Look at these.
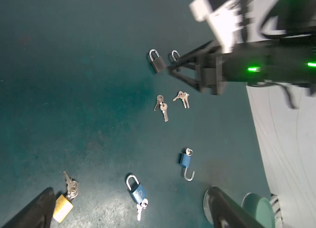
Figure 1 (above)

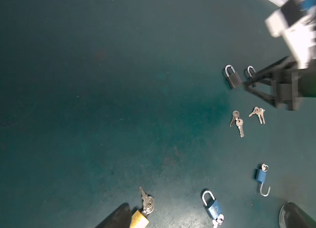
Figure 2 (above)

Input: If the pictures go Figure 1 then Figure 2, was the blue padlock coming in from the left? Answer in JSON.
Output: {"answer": "yes"}
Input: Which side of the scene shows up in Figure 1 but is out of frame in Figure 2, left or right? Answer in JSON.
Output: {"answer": "right"}
